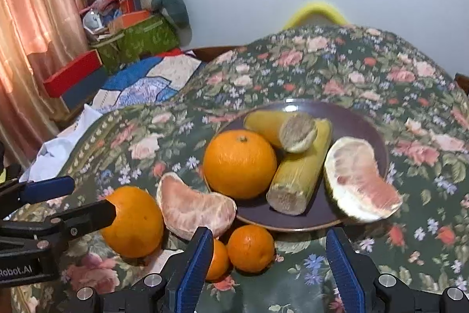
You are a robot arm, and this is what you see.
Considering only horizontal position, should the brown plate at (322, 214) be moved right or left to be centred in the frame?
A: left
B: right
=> A
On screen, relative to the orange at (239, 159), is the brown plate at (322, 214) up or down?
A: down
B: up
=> A
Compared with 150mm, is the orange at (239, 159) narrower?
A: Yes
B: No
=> A
